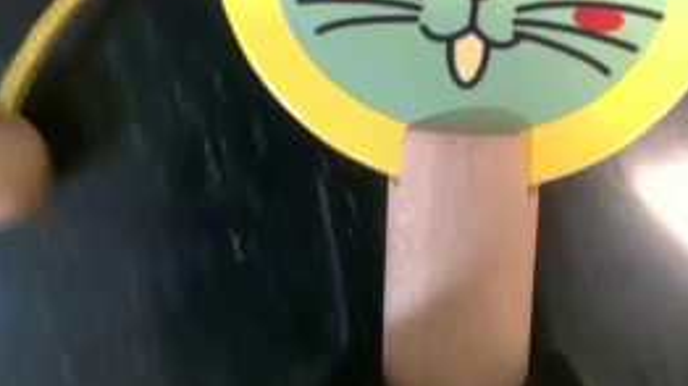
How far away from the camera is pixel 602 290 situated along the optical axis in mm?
101

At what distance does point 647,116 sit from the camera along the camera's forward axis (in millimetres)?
77

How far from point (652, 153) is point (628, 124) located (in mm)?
20

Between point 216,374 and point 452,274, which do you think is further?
point 216,374

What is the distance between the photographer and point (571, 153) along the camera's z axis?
0.260 ft

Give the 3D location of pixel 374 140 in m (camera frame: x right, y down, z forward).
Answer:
(0.003, -0.005, 0.082)

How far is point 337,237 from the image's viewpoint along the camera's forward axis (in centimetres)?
10.0

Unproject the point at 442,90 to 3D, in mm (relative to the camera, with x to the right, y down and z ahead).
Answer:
(9, -10, 79)

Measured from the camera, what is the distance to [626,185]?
9.7 centimetres

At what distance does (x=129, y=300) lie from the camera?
0.339ft

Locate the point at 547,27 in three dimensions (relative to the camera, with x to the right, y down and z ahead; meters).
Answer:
(0.019, -0.015, 0.076)

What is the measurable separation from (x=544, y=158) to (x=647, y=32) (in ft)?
0.05

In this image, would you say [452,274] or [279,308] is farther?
[279,308]

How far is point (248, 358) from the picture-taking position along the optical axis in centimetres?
10.5

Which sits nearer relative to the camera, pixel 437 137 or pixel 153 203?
pixel 437 137

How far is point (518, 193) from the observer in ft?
0.26

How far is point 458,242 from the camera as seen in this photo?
0.08 metres

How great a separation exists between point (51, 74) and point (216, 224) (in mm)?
24

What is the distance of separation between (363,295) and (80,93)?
39 mm

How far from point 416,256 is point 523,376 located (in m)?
0.02

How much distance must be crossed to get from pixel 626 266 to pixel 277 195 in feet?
0.14
